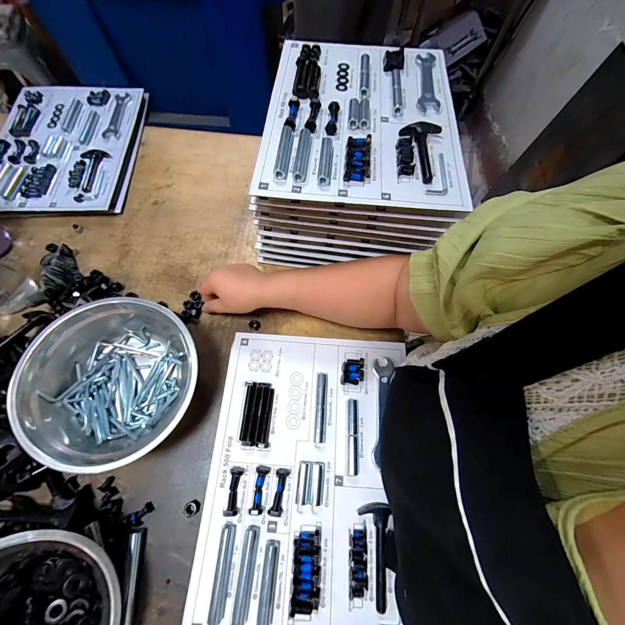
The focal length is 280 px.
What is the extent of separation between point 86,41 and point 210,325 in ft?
5.53

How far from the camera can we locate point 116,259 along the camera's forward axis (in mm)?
506

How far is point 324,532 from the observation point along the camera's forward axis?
35.2 cm

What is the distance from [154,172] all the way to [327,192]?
0.46 m

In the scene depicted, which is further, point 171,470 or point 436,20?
point 436,20

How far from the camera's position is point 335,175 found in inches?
14.52

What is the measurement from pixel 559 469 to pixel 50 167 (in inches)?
34.15

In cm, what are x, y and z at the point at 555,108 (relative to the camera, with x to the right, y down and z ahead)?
(111.7, -94.1, 126.9)

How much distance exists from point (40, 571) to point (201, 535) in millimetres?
164

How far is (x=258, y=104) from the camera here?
1.47m

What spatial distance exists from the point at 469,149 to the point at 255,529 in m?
2.37

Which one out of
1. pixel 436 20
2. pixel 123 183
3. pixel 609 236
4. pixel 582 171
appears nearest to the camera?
pixel 609 236

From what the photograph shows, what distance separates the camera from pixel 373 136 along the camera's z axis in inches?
15.69

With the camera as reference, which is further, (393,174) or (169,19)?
(169,19)

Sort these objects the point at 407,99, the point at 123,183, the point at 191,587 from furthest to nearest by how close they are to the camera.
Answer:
the point at 123,183, the point at 407,99, the point at 191,587

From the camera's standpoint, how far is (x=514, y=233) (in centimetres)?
17.9

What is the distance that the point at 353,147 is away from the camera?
0.38 m

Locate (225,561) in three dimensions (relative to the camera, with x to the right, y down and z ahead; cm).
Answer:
(-10.7, 30.5, 33.8)

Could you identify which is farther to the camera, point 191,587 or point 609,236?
point 191,587

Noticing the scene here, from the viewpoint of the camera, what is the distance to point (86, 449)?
341 millimetres

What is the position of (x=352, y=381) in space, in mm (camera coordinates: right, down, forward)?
(62, 106, 425)

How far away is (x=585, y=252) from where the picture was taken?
15.8cm

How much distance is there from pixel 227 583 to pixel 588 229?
484mm
